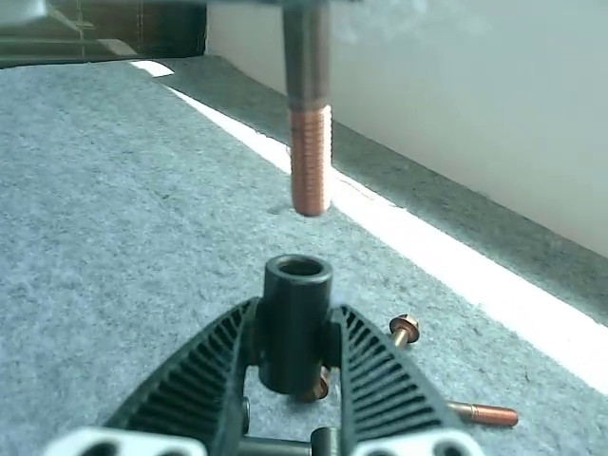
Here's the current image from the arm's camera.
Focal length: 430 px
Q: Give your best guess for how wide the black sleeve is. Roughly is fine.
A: Roughly 2 cm.
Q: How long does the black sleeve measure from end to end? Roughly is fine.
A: It's about 4 cm long.
